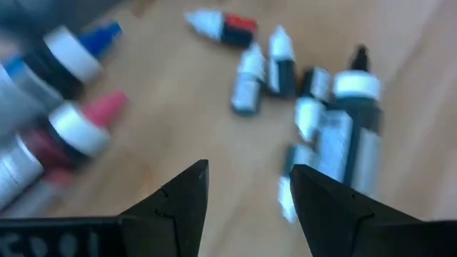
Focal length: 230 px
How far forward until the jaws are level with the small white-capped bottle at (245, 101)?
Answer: 4.9 cm
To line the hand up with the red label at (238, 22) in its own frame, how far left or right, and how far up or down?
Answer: 0.5 cm left, 7.1 cm up
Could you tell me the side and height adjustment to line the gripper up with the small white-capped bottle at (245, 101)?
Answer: 0.1 cm left, 2.3 cm up
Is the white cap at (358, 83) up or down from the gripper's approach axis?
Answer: Up
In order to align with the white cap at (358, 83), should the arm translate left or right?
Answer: Right
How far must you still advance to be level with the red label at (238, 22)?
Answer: 7.4 cm
